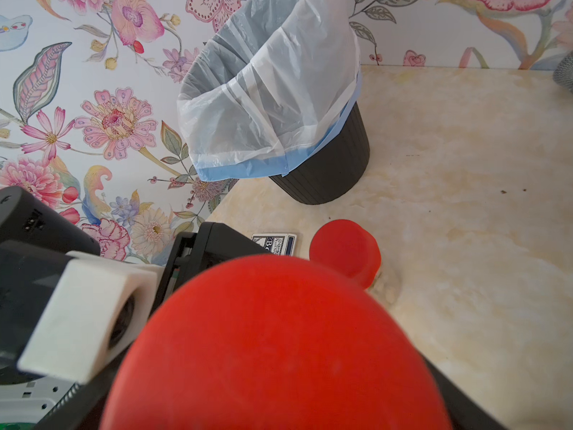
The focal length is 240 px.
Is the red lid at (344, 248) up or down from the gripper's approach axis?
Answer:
Move down.
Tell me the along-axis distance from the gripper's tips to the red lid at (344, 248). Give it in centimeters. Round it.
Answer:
Around 14 cm forward.
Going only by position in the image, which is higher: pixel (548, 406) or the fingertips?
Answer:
The fingertips are higher in the image.
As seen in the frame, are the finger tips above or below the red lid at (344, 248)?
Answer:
In the frame, the finger tips are below the red lid at (344, 248).
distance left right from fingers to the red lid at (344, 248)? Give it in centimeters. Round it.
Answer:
From here, 8 cm to the right.
